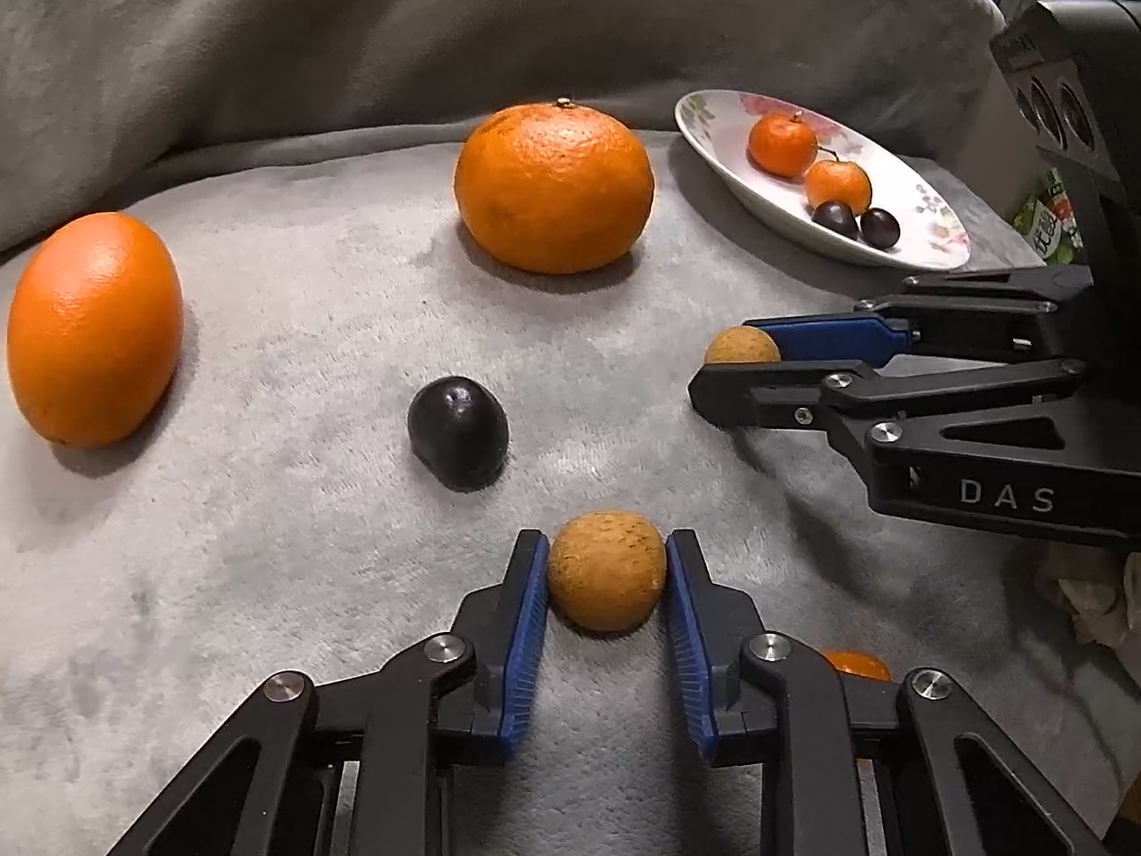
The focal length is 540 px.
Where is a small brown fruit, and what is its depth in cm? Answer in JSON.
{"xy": [605, 554], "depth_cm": 10.5}
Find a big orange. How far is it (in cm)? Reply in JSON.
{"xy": [552, 183], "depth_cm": 15.5}
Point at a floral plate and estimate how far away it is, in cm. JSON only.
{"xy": [717, 120], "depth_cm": 27.2}
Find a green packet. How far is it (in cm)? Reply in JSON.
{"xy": [1047, 227], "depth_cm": 56.4}
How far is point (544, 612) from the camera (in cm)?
10.9
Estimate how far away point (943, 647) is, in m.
0.123
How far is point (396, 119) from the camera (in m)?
0.237
